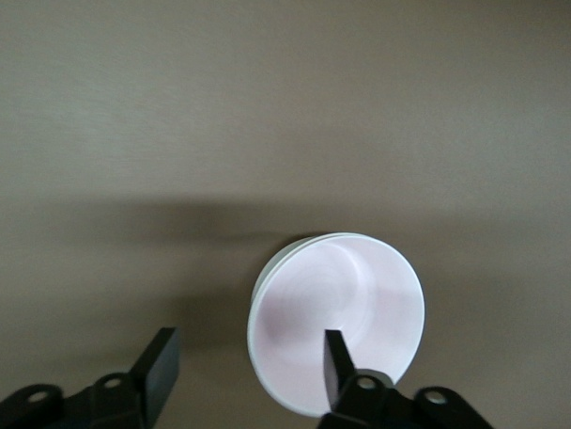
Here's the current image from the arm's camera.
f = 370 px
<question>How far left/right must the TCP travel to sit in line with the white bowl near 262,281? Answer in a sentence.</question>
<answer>The left/right displacement of the white bowl near 262,281 relative to the tool tip is 0.3 cm to the right.</answer>
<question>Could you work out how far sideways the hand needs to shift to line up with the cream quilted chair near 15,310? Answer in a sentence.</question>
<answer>This image doesn't seem to have a cream quilted chair in it.</answer>
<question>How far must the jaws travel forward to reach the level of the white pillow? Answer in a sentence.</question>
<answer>I can't see the white pillow here.</answer>
